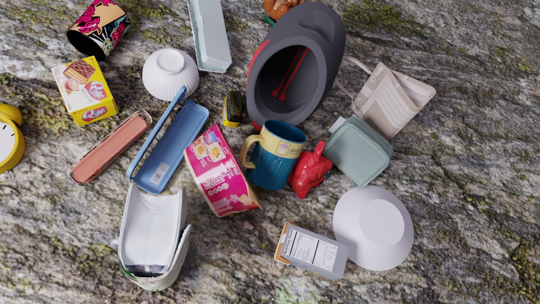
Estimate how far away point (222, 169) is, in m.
0.649
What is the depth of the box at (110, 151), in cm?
73.6
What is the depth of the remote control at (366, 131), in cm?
83.9
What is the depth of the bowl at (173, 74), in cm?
79.9
